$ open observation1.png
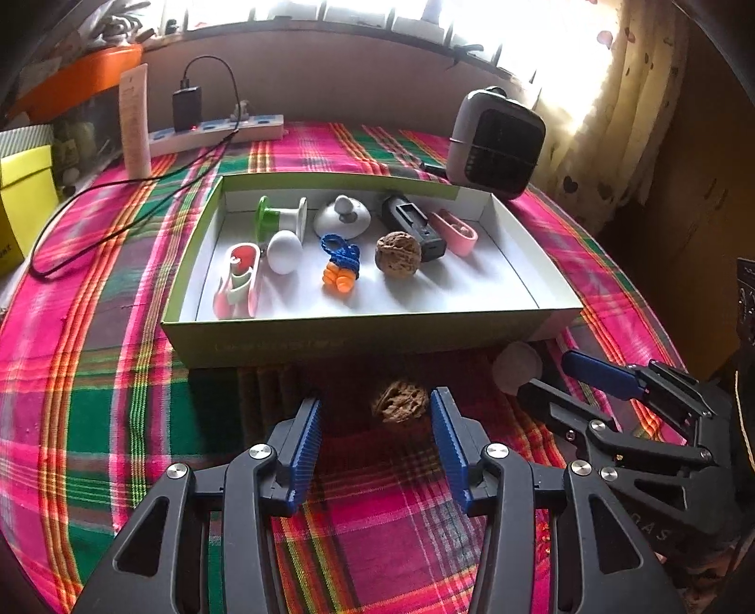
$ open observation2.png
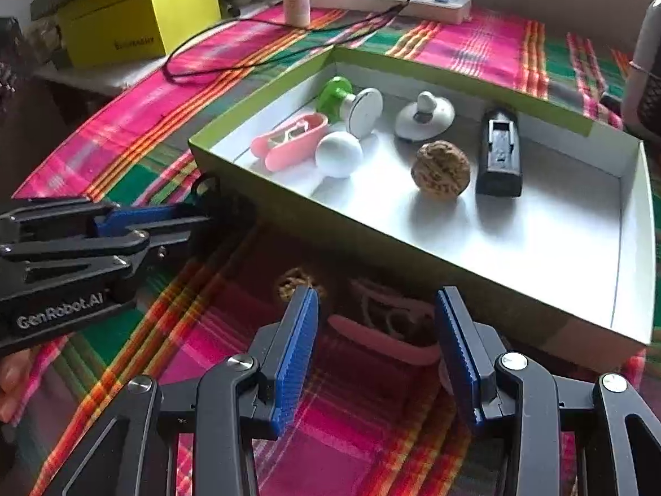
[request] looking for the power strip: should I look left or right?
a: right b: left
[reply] a
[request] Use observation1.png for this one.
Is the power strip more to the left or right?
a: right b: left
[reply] b
